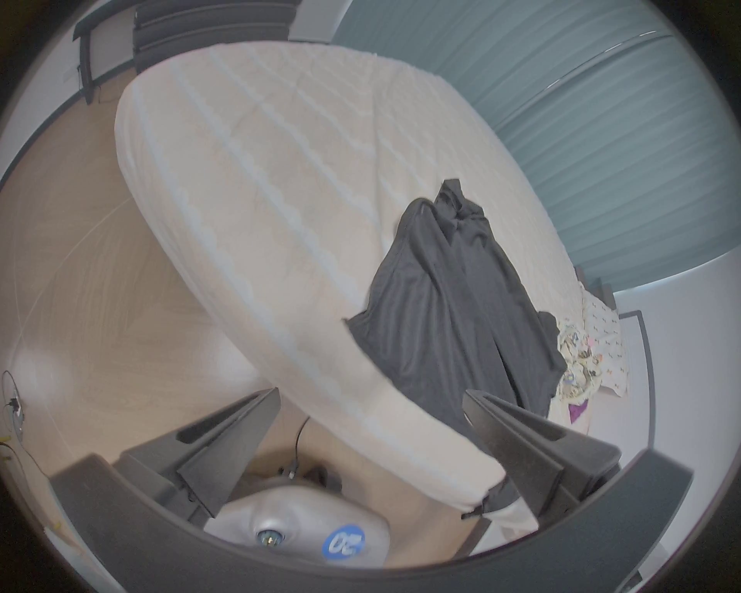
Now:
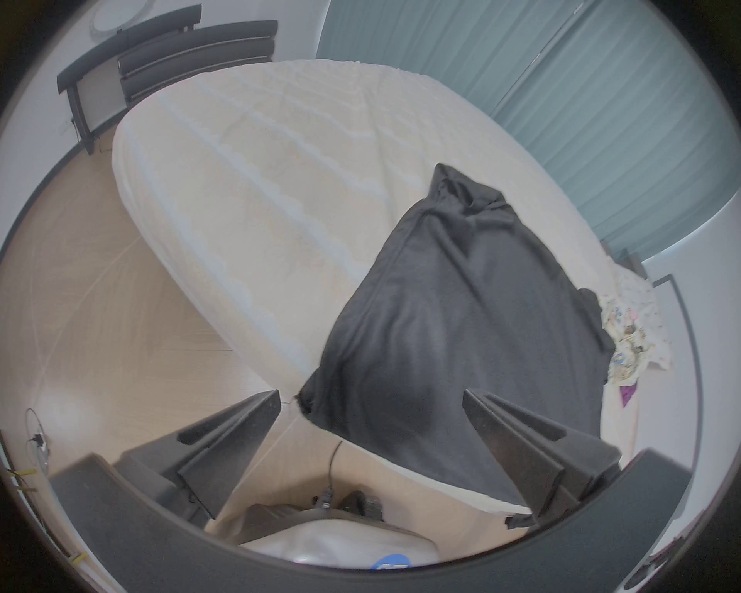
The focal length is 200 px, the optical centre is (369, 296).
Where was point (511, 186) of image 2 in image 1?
[493, 206]
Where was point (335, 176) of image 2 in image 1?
[333, 189]
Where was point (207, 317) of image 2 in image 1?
[214, 305]
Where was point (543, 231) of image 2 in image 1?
[515, 254]
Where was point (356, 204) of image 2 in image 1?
[347, 219]
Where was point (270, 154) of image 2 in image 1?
[276, 157]
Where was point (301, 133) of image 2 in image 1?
[307, 138]
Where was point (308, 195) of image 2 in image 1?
[308, 206]
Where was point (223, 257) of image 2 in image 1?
[231, 255]
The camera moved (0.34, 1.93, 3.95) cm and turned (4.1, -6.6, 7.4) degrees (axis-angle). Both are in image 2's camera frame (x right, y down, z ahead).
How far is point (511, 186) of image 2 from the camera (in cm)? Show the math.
Same point in image 1: (493, 206)
Lens distortion: too large to triangulate
Estimated depth ~ 36.5 cm
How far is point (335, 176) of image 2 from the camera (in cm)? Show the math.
Same point in image 1: (333, 189)
Lens distortion: too large to triangulate
Estimated depth ~ 18.4 cm
